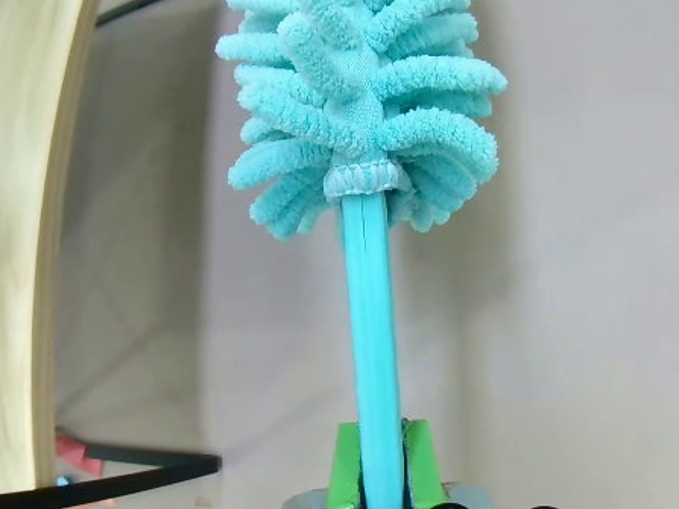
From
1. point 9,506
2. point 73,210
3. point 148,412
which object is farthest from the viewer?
point 73,210

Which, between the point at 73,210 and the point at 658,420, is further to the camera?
the point at 73,210

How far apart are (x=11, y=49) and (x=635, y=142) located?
1.237 feet

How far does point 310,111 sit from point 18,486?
0.206 m

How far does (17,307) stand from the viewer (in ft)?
0.712

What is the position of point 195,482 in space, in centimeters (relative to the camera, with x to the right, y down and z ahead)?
(-10.0, 15.4, 34.7)

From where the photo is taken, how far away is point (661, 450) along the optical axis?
261 mm

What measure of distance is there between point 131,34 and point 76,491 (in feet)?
1.328

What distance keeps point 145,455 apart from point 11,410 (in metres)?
0.174

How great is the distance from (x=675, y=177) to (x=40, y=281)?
13.72 inches

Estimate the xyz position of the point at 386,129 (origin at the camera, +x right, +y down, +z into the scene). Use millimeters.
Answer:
(10, -27, 118)

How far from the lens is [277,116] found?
4.59 inches

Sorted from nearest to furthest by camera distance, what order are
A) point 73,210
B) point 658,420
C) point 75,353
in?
point 658,420
point 75,353
point 73,210

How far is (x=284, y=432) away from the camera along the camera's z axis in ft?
1.094

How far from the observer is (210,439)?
13.75 inches

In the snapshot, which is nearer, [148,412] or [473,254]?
[473,254]

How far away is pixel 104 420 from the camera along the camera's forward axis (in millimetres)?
382

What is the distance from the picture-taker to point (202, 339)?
14.45 inches

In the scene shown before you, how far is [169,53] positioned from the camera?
43.8 centimetres

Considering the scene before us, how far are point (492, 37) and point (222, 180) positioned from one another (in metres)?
0.214

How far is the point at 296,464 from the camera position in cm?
32.6

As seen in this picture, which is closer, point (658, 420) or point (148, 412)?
point (658, 420)

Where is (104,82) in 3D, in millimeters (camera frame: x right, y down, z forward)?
(-214, -159, 458)
